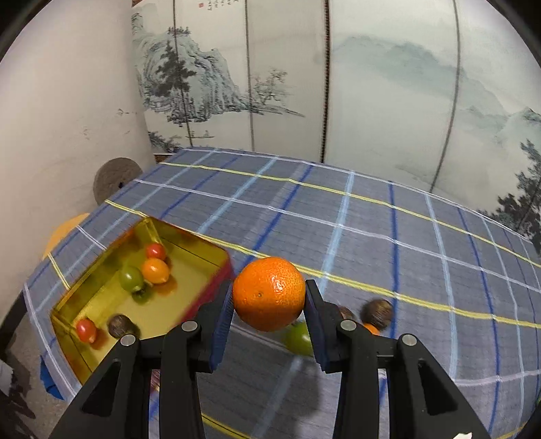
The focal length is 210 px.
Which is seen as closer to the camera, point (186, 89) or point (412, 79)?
point (412, 79)

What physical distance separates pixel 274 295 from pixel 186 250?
24.6 centimetres

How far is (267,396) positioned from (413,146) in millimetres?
879

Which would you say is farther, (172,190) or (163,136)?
(163,136)

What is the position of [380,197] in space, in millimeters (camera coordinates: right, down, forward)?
(240, -51, 420)

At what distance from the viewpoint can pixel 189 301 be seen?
24.0 centimetres

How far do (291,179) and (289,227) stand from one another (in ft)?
0.547

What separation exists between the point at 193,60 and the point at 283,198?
118.9 centimetres

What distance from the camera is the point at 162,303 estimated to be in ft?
0.770

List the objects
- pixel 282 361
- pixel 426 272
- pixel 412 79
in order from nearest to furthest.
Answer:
pixel 282 361 → pixel 426 272 → pixel 412 79

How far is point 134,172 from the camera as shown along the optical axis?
4.743 feet

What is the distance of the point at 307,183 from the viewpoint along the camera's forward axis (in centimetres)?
46.0

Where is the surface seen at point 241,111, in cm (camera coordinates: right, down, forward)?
(-16.3, -61.8, 109.8)

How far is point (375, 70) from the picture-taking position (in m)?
0.551

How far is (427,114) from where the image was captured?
0.549m

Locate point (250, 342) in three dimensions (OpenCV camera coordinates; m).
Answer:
(-0.022, 0.133, 0.202)

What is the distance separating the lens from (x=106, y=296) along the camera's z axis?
23.1 cm

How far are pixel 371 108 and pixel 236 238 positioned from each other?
0.698 m

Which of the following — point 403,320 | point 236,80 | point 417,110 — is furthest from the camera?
point 236,80

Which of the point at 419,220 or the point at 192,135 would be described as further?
the point at 192,135

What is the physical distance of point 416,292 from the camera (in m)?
0.234

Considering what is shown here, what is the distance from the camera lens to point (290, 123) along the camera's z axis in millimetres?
914

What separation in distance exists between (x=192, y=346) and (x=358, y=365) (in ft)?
0.192
